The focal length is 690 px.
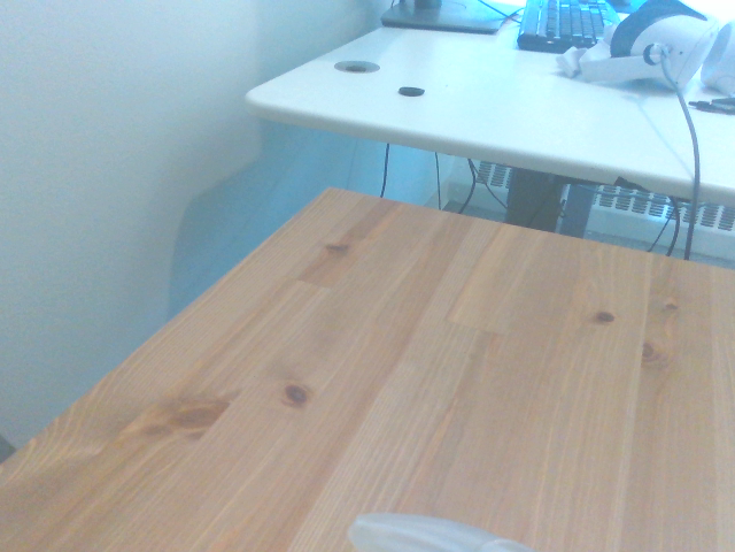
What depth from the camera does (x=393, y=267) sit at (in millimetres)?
578

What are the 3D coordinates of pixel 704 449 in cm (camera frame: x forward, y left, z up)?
(41.4, -20.1, -9.7)

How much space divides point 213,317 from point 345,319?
9.6 cm

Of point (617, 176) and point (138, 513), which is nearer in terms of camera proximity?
point (138, 513)

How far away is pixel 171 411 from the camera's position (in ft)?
1.375

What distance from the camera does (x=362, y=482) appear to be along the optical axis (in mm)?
377

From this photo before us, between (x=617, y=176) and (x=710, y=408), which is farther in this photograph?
(x=617, y=176)

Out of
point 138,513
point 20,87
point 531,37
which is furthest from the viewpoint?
point 531,37

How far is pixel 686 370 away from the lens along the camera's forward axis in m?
0.477

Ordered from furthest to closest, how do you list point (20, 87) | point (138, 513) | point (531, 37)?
point (531, 37) → point (20, 87) → point (138, 513)

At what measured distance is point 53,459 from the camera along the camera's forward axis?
0.382 metres

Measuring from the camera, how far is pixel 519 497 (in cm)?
37.6

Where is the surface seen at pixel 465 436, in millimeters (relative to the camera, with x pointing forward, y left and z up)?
(413, -60, -90)

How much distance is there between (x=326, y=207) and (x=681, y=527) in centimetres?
41.9

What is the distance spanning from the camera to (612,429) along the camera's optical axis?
1.391 feet

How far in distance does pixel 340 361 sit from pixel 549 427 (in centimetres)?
14.0

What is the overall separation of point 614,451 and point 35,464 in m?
0.325

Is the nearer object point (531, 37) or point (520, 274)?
point (520, 274)

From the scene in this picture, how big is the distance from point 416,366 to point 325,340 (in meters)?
0.067

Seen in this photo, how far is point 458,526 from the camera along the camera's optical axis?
0.356m

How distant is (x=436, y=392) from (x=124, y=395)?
195mm

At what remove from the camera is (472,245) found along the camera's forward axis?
2.027 ft

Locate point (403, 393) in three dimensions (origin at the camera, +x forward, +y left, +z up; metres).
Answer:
(0.443, -0.025, -0.070)
